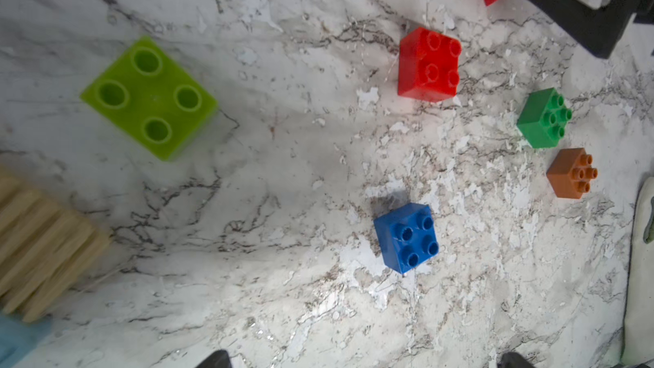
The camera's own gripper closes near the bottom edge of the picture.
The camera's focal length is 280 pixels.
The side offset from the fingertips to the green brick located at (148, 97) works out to 8.2 centimeters left.
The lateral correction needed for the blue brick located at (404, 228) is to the right.
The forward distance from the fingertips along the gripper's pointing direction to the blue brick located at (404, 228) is 7.6 centimeters.
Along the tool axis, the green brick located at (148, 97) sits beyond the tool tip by 4.9 centimeters.
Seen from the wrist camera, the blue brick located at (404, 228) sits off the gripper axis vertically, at 0.5 centimeters up.
